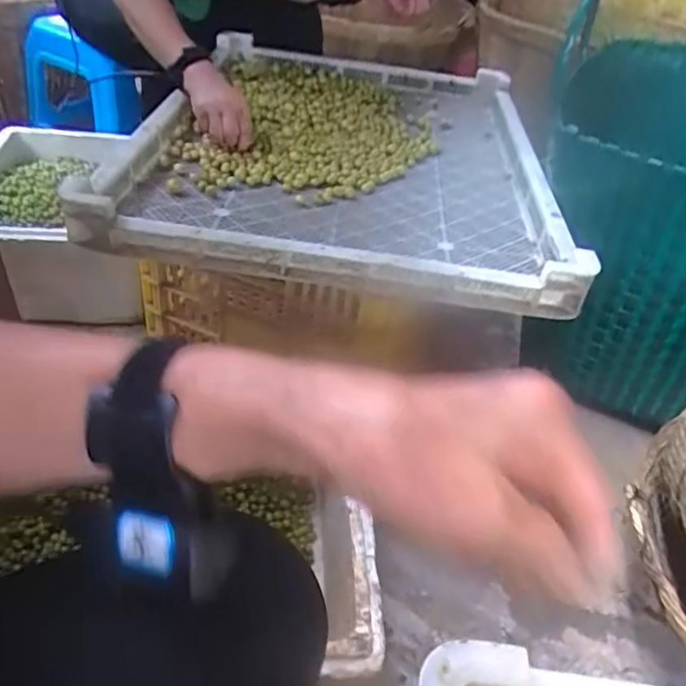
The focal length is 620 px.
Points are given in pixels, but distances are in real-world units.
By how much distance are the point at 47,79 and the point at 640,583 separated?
1.543 meters

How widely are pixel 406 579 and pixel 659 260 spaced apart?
532mm

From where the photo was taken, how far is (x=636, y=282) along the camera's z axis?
86.8 centimetres

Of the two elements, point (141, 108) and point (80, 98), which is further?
point (80, 98)

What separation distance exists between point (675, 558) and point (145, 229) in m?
0.769

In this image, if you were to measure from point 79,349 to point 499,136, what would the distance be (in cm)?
107.4

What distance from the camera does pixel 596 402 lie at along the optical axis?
1.066 metres

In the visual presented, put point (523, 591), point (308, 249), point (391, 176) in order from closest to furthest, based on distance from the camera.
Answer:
point (308, 249) < point (523, 591) < point (391, 176)

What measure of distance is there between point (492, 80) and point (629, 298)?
632mm

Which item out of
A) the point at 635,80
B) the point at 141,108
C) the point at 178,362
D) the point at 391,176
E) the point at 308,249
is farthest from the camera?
the point at 635,80

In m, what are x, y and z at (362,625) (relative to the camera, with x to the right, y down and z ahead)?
(0.017, 0.243, 0.536)

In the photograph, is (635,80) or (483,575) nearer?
(483,575)

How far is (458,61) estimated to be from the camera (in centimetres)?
170.6

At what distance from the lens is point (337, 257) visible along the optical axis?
0.708 meters

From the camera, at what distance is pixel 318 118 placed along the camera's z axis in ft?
3.691

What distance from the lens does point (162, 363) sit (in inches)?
9.21

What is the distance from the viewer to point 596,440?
1.086 metres

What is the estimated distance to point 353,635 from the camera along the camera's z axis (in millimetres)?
529

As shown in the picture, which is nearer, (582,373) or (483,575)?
(483,575)

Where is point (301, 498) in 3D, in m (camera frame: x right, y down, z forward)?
(-0.055, 0.205, 0.823)

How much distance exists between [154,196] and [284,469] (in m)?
0.655

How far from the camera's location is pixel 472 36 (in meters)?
1.645

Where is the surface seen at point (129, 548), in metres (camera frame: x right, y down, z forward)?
(-0.086, 0.083, 0.251)
